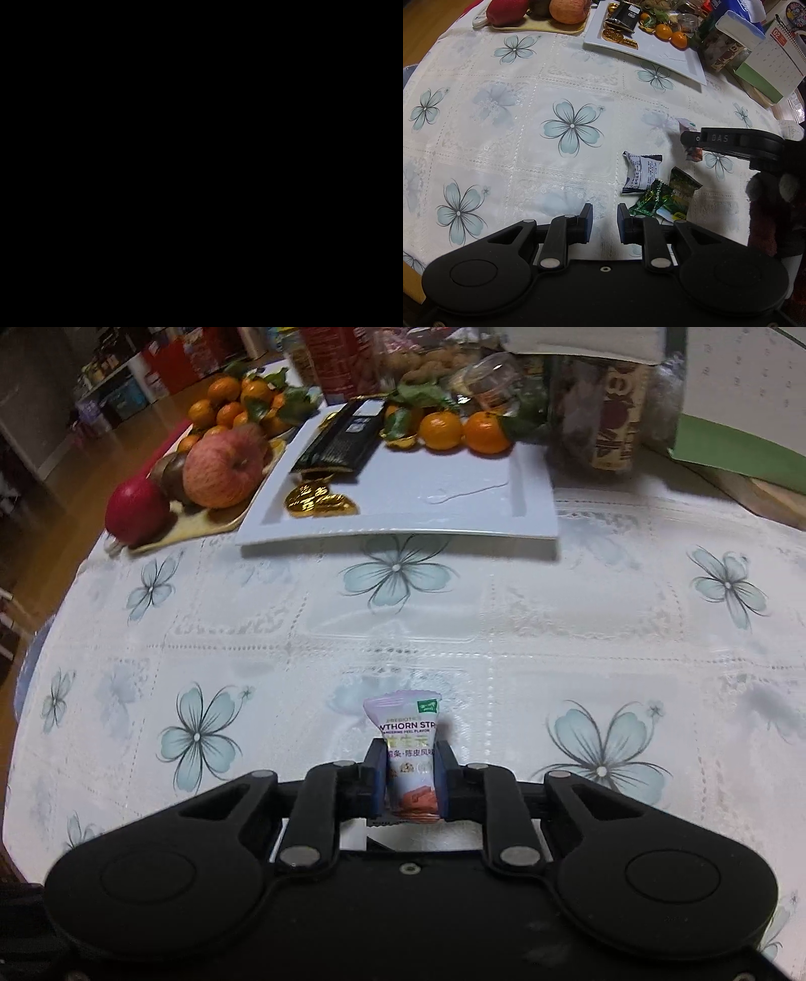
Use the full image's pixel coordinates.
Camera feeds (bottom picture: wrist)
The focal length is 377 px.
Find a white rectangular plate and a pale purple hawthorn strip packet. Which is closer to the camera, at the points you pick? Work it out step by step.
White rectangular plate: at (453, 493), depth ≈ 27.8 cm
Pale purple hawthorn strip packet: at (406, 724), depth ≈ 14.3 cm
Depths: 14.3 < 27.8
Closer to the camera: pale purple hawthorn strip packet
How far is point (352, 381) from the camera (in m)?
0.347
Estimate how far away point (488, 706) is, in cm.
20.4
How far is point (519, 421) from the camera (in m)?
0.262
